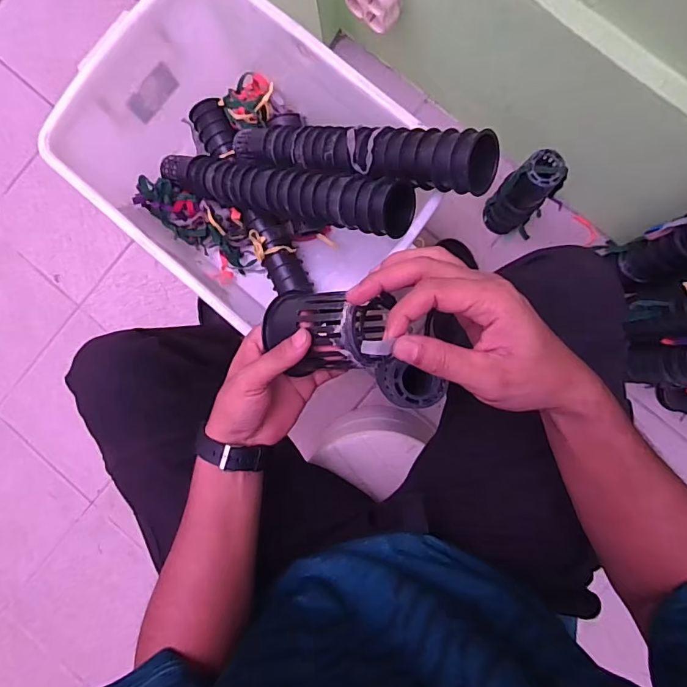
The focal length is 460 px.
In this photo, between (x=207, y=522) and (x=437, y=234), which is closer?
(x=207, y=522)

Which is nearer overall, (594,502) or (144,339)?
(594,502)

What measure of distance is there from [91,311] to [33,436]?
0.941 feet

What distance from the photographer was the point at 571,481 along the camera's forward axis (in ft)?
1.187

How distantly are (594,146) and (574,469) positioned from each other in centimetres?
73.1

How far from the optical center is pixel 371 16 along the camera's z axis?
2.579ft

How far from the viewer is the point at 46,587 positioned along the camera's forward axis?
96.0 centimetres

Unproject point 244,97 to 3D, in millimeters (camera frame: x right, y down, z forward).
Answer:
(-194, -483, 903)

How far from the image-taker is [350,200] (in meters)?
0.627

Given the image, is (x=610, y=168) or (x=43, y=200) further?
(x=43, y=200)

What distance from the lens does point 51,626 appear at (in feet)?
3.141

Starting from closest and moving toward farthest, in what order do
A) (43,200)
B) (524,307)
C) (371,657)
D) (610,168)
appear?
(524,307) → (371,657) → (610,168) → (43,200)

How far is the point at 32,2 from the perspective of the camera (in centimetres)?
102.3

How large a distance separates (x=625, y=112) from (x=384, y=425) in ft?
2.200

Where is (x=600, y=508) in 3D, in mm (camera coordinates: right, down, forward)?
(196, 126, 350)

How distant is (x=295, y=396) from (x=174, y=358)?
0.157m

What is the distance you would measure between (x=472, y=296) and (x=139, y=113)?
779 mm

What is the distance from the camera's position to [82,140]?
736 millimetres

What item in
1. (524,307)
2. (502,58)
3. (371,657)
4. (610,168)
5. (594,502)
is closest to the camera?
(524,307)

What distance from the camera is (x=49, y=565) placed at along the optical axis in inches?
37.85

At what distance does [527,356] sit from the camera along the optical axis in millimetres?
281

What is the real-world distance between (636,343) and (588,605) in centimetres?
51.4

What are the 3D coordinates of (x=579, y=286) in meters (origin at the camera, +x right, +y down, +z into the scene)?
(0.231, -0.055, 0.451)
